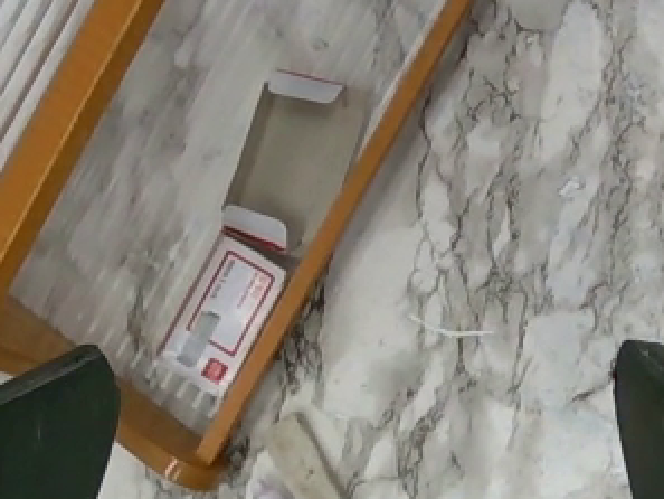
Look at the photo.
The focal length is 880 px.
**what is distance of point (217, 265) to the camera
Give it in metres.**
around 0.414 metres

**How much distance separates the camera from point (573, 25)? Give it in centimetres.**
around 38.9 centimetres

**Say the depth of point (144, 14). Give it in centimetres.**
around 28.8 centimetres

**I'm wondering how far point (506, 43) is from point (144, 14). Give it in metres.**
around 0.181 metres

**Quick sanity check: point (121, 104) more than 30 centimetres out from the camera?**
yep

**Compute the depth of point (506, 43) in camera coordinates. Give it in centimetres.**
around 40.0 centimetres

